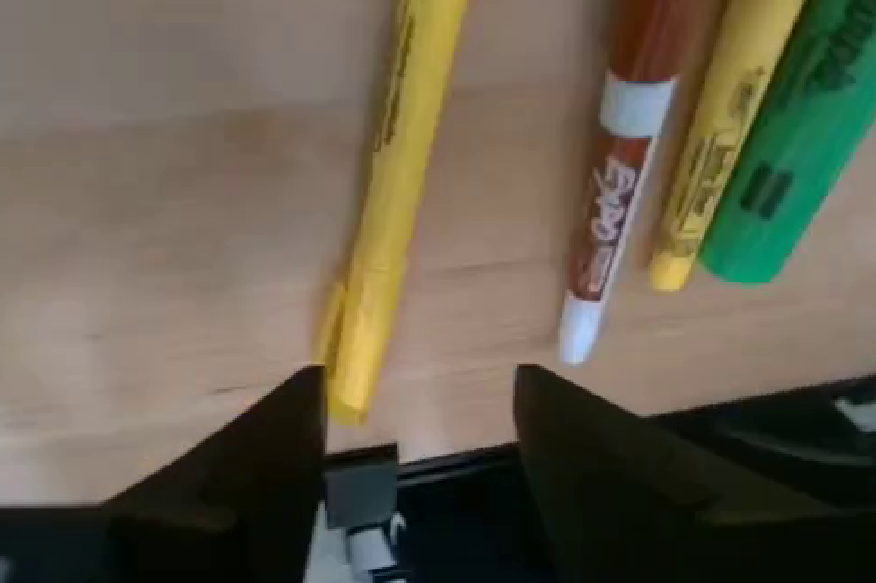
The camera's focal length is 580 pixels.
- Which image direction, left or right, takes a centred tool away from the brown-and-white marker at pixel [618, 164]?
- Left.
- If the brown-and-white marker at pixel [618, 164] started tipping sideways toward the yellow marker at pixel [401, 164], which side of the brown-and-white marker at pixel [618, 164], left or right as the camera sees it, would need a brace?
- Left.
